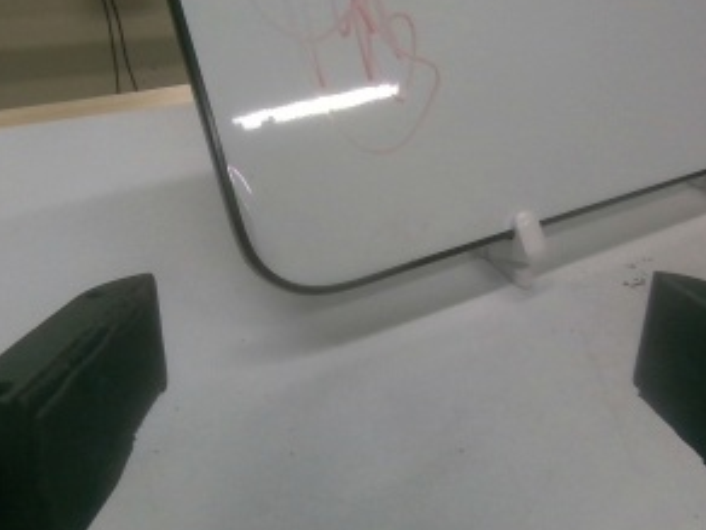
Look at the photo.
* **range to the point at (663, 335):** 0.084 meters
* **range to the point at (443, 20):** 0.231 meters
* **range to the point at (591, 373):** 0.210 meters
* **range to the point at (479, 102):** 0.235 meters
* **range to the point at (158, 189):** 0.304 meters
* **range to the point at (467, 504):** 0.167 meters
